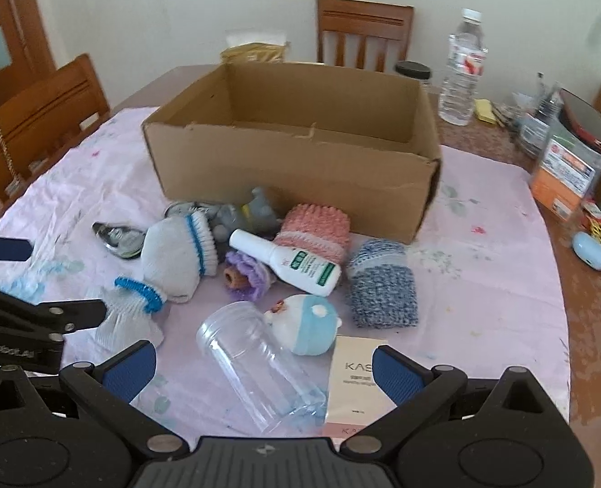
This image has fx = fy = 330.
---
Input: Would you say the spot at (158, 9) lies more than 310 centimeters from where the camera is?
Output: no
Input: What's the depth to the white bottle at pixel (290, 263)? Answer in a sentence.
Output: In camera coordinates, the white bottle at pixel (290, 263) has a depth of 25.8 centimeters.
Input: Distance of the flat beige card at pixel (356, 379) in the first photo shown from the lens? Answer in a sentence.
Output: From where the picture was taken, the flat beige card at pixel (356, 379) in the first photo shown is about 21.6 centimeters away.
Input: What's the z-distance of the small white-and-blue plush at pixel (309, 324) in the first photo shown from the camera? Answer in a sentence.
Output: The range from the camera to the small white-and-blue plush at pixel (309, 324) in the first photo shown is 22.6 centimeters.
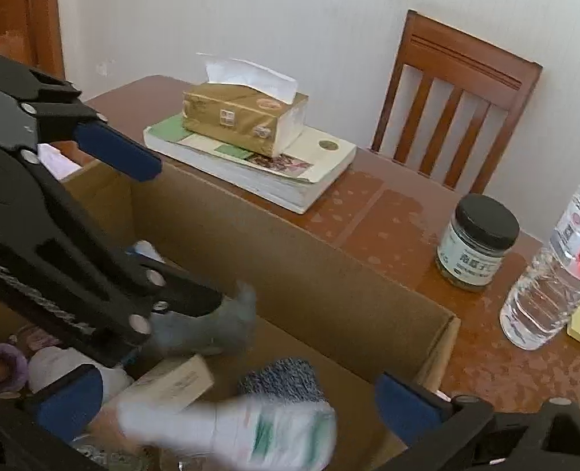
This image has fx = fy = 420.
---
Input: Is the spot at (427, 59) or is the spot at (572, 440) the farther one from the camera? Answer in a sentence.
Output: Of the two, the spot at (427, 59) and the spot at (572, 440), the farther is the spot at (427, 59).
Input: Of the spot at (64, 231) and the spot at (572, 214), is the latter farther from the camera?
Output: yes
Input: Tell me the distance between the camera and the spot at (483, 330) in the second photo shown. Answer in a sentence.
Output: From where the picture was taken, the spot at (483, 330) in the second photo shown is about 38.5 centimeters away.
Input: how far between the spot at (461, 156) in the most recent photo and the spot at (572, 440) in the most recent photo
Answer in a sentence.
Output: A straight line from the spot at (461, 156) in the most recent photo to the spot at (572, 440) in the most recent photo would be 114.5 centimeters long.
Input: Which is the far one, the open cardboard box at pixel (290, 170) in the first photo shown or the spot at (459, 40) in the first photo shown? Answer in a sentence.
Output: Comparing how far the open cardboard box at pixel (290, 170) in the first photo shown and the spot at (459, 40) in the first photo shown are from the camera, the farther is the spot at (459, 40) in the first photo shown.
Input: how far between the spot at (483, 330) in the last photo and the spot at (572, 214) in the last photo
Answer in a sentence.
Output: From the spot at (483, 330) in the last photo to the spot at (572, 214) in the last photo it is 14.5 centimeters.
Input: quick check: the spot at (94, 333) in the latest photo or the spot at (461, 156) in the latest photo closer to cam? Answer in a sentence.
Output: Out of the spot at (94, 333) in the latest photo and the spot at (461, 156) in the latest photo, closest to the camera is the spot at (94, 333) in the latest photo.
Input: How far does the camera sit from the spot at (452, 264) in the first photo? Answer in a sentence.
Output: In camera coordinates, the spot at (452, 264) in the first photo has a depth of 31.6 centimeters.
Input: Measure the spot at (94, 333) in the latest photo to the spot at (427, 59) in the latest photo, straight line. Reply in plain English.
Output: Straight-line distance, the spot at (94, 333) in the latest photo to the spot at (427, 59) in the latest photo: 113.9 centimeters.
